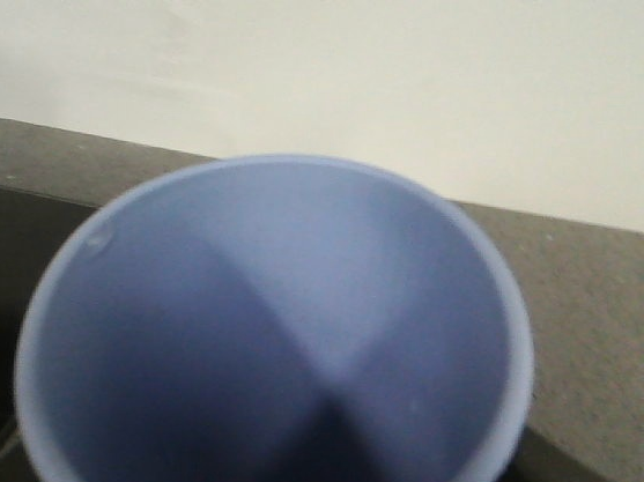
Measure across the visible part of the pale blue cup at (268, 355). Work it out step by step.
Physical size ≈ 7.5 cm
Edge pixels: (17, 355), (531, 355)
Size in the image = 531 - 17 = 514 px
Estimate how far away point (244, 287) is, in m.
0.149
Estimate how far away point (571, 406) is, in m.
0.271
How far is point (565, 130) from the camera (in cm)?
38.2
